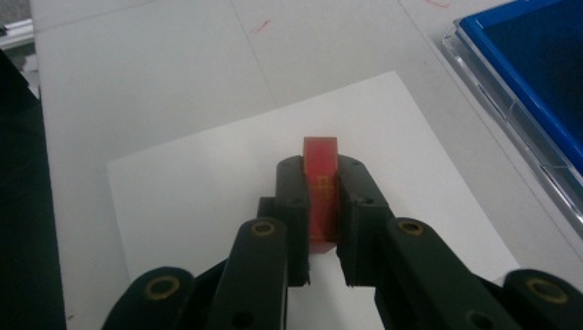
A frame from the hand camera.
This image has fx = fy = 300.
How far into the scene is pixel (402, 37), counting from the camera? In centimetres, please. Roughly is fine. 16 cm.
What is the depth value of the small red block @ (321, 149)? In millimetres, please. 101 mm.
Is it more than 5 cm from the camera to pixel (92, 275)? Yes.
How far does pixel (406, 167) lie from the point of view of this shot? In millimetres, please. 137 mm.
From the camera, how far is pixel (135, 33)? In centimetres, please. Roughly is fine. 16 cm.
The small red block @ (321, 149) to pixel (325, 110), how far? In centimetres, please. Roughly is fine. 5 cm.
